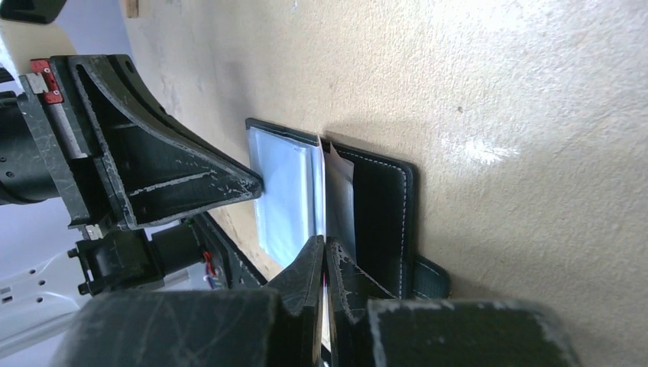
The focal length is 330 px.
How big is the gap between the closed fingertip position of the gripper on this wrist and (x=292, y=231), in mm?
67

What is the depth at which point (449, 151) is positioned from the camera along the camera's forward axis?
11.5 cm

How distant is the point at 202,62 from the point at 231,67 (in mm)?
65

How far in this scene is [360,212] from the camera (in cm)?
15.9

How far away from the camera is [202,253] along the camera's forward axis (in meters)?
0.467

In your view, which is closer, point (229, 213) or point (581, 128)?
point (581, 128)

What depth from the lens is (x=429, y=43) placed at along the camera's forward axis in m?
0.109

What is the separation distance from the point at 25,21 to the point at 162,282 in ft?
1.132

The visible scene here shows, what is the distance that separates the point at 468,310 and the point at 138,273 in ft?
1.492

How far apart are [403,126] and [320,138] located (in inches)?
2.28

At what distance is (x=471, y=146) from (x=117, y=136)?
19.0 centimetres

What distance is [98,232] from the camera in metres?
0.183

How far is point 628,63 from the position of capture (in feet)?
0.235

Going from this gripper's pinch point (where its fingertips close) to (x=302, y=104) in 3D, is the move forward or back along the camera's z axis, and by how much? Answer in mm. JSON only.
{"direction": "forward", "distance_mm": 33}

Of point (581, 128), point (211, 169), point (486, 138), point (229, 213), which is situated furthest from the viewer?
point (229, 213)

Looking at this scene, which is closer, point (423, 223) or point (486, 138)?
point (486, 138)

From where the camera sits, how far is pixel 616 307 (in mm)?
88

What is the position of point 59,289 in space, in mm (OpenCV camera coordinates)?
(-304, 114, 369)

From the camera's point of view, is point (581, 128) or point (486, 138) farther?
point (486, 138)

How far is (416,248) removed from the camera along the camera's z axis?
144 mm

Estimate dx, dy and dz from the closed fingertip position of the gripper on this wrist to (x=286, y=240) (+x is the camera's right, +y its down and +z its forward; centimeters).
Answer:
(-2.8, 0.9, 7.5)

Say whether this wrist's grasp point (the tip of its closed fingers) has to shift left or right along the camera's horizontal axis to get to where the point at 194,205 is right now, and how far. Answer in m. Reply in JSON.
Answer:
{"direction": "left", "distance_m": 0.087}

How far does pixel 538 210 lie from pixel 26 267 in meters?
0.822

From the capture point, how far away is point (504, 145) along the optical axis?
0.099 m

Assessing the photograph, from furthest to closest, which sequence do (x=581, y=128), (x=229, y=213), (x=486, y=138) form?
(x=229, y=213), (x=486, y=138), (x=581, y=128)

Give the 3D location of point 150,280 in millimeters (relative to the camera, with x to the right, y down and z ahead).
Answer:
(-227, 117, 415)

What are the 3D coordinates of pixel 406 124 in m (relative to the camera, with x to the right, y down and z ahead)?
(0.029, -0.024, 0.127)
